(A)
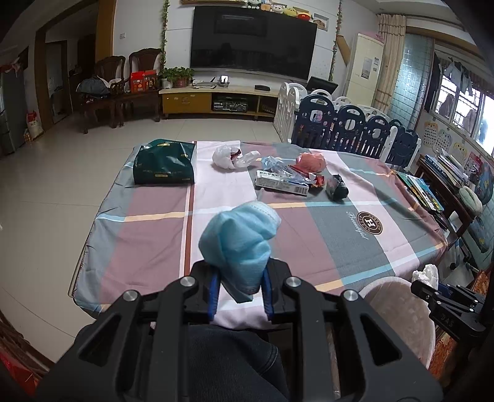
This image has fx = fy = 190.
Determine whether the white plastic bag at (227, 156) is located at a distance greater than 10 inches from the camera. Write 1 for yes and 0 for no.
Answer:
1
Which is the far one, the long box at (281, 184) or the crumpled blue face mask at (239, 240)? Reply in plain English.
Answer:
The farther one is the long box.
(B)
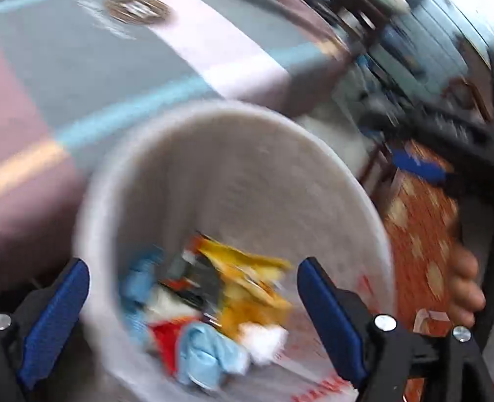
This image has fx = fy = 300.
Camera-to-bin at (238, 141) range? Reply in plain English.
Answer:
I'd estimate 11.4 inches.
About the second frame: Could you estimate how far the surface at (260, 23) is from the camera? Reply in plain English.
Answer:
15.7 inches.
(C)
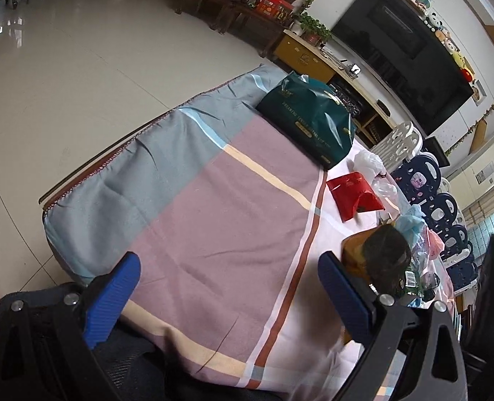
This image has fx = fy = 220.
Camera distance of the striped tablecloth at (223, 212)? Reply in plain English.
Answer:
Looks like 8.1 inches.
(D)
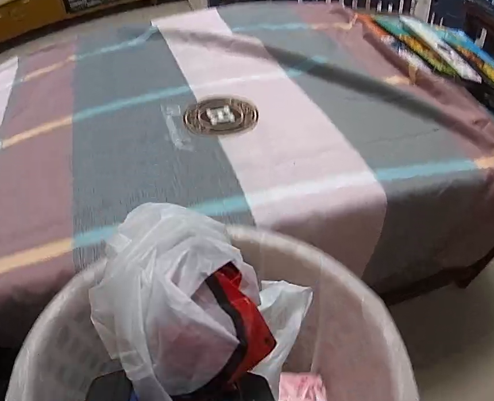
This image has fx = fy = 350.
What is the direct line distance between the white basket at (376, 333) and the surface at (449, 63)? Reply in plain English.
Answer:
They're about 18.1 inches apart.
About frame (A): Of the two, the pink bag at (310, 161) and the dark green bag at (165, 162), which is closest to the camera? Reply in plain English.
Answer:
The dark green bag is nearer.
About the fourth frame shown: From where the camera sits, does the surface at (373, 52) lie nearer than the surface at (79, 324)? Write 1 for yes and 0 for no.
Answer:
0
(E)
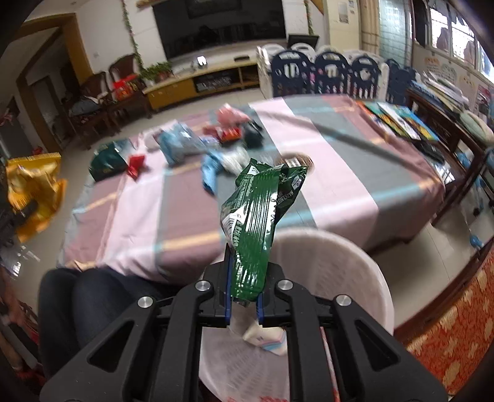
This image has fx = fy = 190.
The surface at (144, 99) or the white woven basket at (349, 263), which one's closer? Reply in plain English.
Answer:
The white woven basket at (349, 263).
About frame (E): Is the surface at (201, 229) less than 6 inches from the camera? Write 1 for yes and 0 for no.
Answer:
0
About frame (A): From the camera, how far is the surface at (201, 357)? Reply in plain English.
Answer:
Roughly 5.7 inches from the viewpoint.
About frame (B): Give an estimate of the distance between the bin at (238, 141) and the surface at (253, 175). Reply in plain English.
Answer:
Just about 2.2 inches.
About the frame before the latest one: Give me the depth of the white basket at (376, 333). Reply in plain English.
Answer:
I'd say 8.8 inches.
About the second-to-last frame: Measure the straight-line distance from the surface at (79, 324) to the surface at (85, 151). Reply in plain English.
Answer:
That's roughly 7.9 inches.
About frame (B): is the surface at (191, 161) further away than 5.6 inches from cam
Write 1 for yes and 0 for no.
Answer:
1
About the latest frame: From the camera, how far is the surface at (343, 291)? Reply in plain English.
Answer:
Somewhere near 10.8 inches.
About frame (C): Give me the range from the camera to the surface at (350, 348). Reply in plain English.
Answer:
Close to 7.8 inches.
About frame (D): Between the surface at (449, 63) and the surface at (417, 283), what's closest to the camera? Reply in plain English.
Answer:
The surface at (449, 63) is nearer the lens.
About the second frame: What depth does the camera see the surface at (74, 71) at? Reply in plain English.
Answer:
That's 8.0 inches.
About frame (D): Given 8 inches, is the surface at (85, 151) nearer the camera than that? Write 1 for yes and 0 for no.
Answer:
0
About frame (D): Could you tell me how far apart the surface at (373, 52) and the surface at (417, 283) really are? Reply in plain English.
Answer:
Around 18.1 inches, point to point.
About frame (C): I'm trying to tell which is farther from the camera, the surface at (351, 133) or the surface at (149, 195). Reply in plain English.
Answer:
I think the surface at (351, 133).
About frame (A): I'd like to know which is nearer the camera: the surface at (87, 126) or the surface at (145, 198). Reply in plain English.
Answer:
That's the surface at (145, 198).
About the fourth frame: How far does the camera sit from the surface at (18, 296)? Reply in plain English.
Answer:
The surface at (18, 296) sits about 9.7 inches away.
